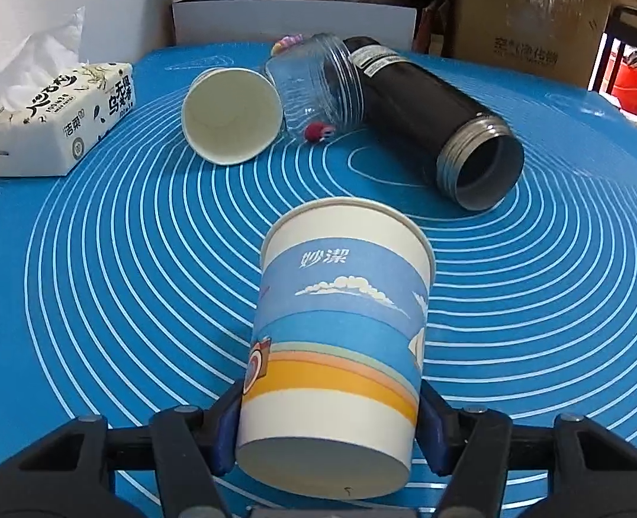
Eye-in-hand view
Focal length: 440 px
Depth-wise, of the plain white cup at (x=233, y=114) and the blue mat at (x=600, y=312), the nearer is the blue mat.
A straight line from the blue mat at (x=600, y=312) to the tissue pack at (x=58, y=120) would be 14.8 inches long.
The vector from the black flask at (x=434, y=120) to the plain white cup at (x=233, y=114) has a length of 5.3 inches.
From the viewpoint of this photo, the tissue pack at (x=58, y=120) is 10.7 inches away.
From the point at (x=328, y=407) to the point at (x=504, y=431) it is 1.7 inches.
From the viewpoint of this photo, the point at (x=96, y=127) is 12.9 inches away.
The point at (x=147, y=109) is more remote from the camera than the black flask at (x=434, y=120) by 5.3 inches.
